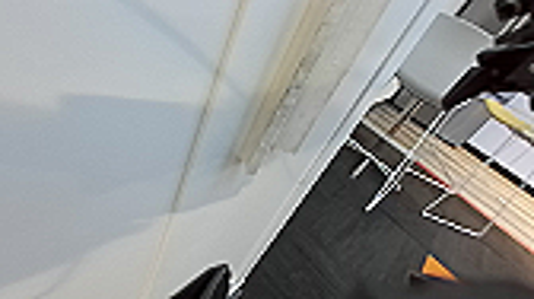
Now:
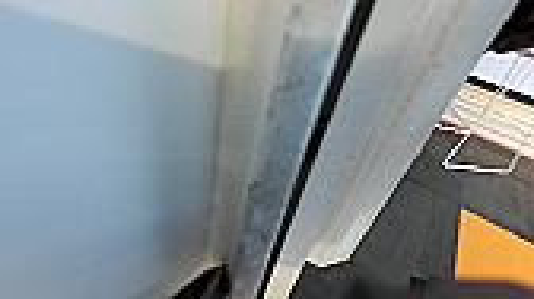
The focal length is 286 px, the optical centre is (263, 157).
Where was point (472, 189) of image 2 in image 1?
[442, 241]
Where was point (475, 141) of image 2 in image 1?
[456, 201]
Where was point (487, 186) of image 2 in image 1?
[457, 242]
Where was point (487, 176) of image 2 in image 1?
[459, 234]
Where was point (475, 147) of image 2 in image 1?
[454, 206]
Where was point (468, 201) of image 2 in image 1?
[437, 250]
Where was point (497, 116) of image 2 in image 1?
[482, 184]
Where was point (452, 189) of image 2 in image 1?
[425, 236]
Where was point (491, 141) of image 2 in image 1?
[470, 205]
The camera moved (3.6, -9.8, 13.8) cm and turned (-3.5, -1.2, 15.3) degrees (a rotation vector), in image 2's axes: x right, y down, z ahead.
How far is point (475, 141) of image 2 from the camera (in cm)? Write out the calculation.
Match in image 1: (456, 201)
Lens distortion: small
Without the rotation = (456, 201) rotated by (3.5, 1.2, -15.3) degrees = (467, 130)
Disparity in y = 130 - 141 = -11 px
Pixels from centre = 130 - 157 = -27 px
Depth = (focal length · move down - pixels from centre · move ahead) / disparity = (286 · (-9.8) - (-27) · 13.8) / (-11) = (-2802.8 - (-372.6)) / (-11) = -2430.2 / (-11) = 220.9 cm
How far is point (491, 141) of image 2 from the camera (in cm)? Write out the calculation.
Match in image 1: (470, 205)
Lens distortion: small
Without the rotation = (470, 205) rotated by (3.5, 1.2, -15.3) degrees = (482, 130)
Disparity in y = 130 - 141 = -11 px
Pixels from centre = 130 - 157 = -27 px
Depth = (focal length · move down - pixels from centre · move ahead) / disparity = (286 · (-9.8) - (-27) · 13.8) / (-11) = (-2802.8 - (-372.6)) / (-11) = -2430.2 / (-11) = 220.9 cm
